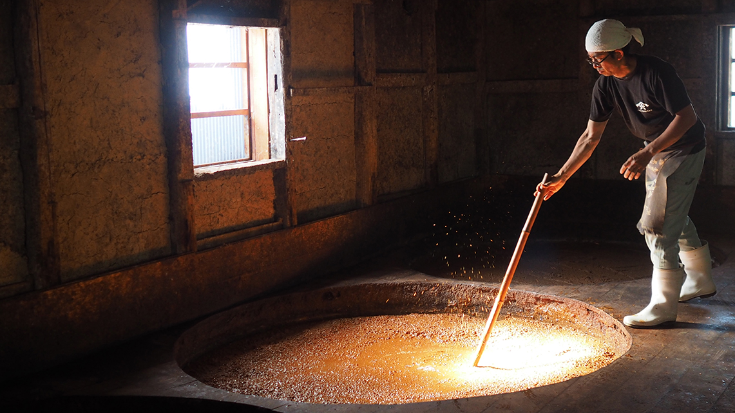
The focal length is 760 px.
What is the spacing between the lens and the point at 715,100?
7720mm

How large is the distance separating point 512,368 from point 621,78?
1805mm

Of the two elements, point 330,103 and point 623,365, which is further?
point 330,103

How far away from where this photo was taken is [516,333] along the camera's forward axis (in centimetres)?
521

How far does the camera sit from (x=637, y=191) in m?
8.27

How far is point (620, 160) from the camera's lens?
840cm

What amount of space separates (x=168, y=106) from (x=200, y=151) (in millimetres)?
588

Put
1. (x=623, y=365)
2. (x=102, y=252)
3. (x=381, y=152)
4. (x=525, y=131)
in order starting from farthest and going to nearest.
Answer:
(x=525, y=131) > (x=381, y=152) > (x=102, y=252) > (x=623, y=365)

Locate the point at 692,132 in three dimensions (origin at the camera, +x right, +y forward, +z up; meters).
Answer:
(1.87, 4.35, 0.43)

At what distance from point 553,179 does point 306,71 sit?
8.71ft

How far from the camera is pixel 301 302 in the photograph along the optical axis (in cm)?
579

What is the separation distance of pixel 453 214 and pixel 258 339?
3.55 m

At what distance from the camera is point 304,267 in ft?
20.6

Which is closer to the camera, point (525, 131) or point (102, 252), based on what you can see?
point (102, 252)

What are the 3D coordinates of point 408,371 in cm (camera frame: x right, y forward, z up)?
(25, 458, -100)

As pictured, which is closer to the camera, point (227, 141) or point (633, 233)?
point (227, 141)

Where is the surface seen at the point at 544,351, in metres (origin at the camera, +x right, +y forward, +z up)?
(1.10, 4.75, -0.91)

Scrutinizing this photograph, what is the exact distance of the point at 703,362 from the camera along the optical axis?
3881mm

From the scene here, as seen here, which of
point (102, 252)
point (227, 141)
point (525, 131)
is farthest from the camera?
point (525, 131)

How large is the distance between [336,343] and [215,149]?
1757mm

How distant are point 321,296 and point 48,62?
8.57 ft

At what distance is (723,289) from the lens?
5242 mm

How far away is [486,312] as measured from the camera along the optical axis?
5.75 meters
